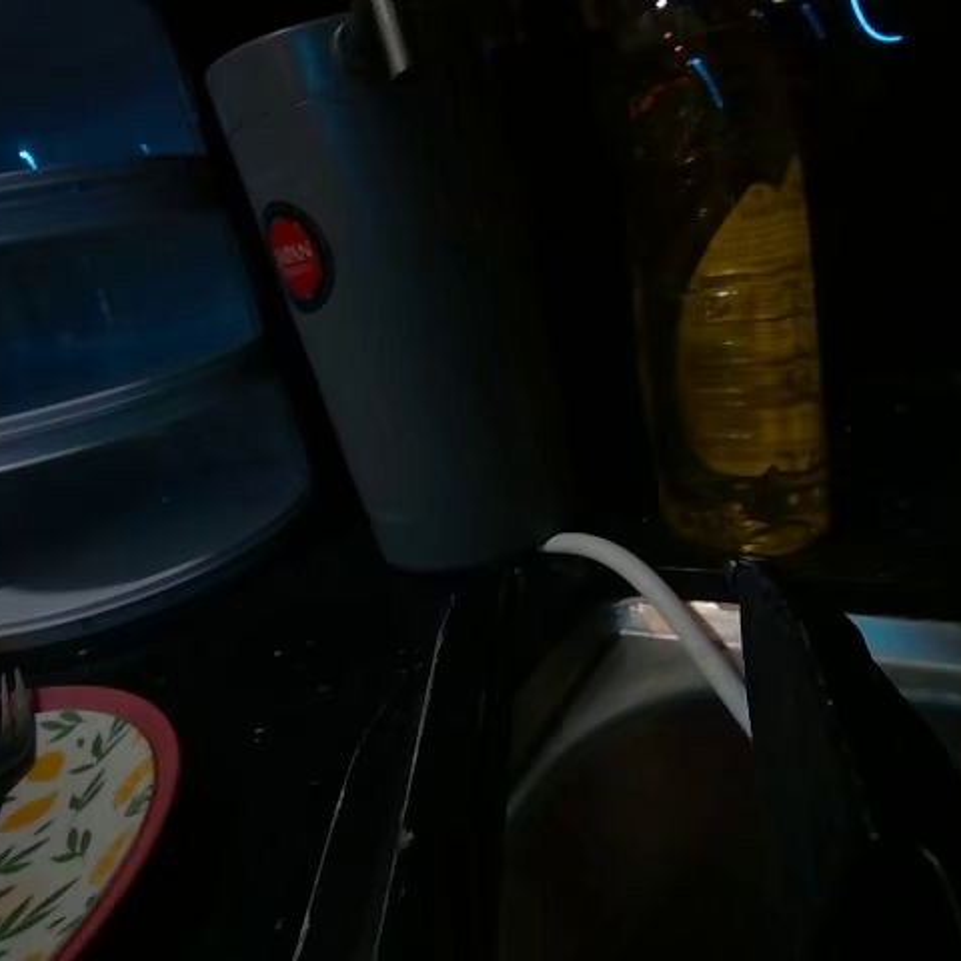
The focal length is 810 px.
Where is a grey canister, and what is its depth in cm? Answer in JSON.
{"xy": [377, 179], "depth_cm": 32.9}
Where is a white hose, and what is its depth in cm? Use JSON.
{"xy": [711, 659], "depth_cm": 32.3}
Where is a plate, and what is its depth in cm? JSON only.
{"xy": [79, 825], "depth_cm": 24.5}
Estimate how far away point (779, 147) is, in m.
0.31
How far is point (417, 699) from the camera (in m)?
0.08
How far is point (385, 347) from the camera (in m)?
0.36
